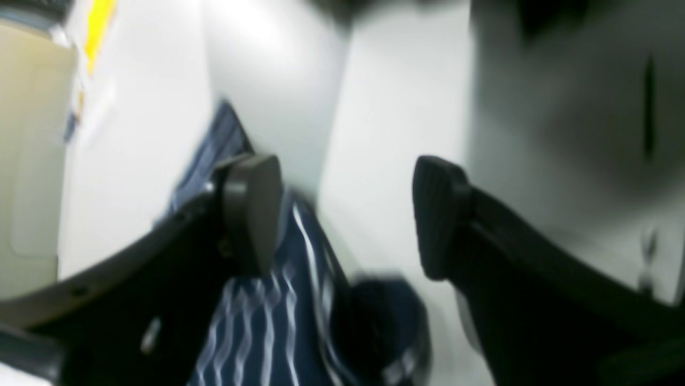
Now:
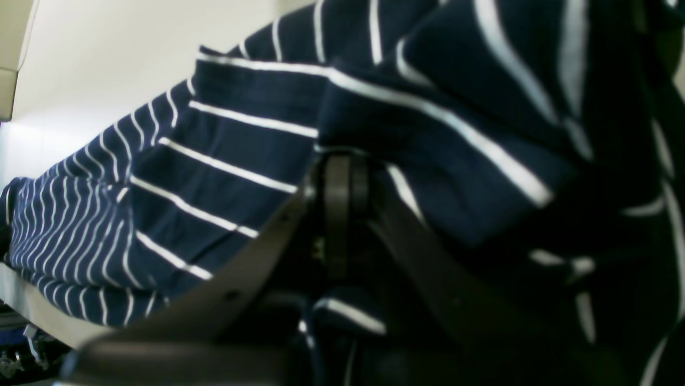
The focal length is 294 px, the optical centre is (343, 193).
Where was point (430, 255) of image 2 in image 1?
on the gripper
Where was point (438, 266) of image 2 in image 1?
on the gripper
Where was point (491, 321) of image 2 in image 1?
on the gripper
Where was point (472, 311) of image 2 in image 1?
on the gripper
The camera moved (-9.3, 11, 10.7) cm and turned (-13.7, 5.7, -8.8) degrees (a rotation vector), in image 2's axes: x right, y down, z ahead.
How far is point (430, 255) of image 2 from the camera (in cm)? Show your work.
In image 1: it moves with the camera, so can't triangulate
Estimated depth ≈ 6.9 cm
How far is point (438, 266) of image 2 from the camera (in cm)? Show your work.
In image 1: it moves with the camera, so can't triangulate
Estimated depth ≈ 6.6 cm
